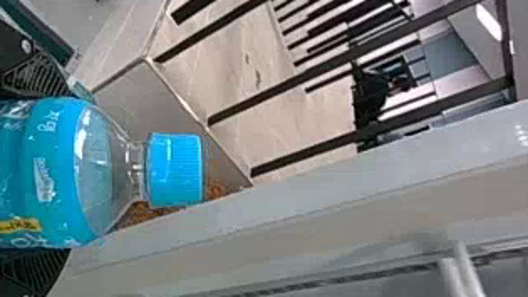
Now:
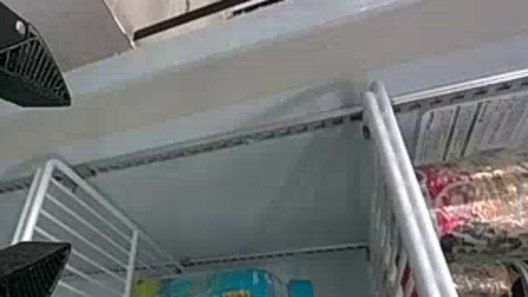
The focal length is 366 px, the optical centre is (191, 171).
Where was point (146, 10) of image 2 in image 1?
[218, 96]
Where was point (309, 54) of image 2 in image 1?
[375, 216]
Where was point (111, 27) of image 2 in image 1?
[186, 117]
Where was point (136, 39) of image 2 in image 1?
[210, 124]
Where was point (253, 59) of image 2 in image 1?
[315, 223]
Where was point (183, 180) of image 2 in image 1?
out of view
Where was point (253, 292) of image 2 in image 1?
out of view
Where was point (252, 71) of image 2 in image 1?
[316, 231]
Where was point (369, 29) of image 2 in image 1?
[439, 194]
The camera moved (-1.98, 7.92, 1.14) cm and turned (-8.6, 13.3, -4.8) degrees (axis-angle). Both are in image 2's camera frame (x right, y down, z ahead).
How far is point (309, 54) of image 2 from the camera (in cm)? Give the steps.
In image 1: (375, 216)
Lens distortion: small
With the camera's turn undone = (375, 216) rotated by (8.6, -13.3, 4.8) degrees = (275, 170)
Shift in y = 170 - 54 = 116 px
Pixels from centre = 170 - 171 = -1 px
Depth = (focal length * move down - pixels from centre * move ahead) / shift = (366 * 7.92 - (-1) * 1.14) / 116 = (2898.72 - (-1.14)) / 116 = 2899.86 / 116 = 25.0 cm
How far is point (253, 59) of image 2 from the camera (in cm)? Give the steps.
In image 1: (315, 223)
Lens distortion: small
With the camera's turn undone = (315, 223) rotated by (8.6, -13.3, 4.8) degrees = (223, 173)
Shift in y = 173 - 59 = 114 px
Pixels from centre = 173 - 171 = 2 px
Depth = (focal length * move down - pixels from centre * move ahead) / shift = (366 * 7.92 - 2 * 1.14) / 114 = (2898.72 - 2.28) / 114 = 2896.44 / 114 = 25.4 cm
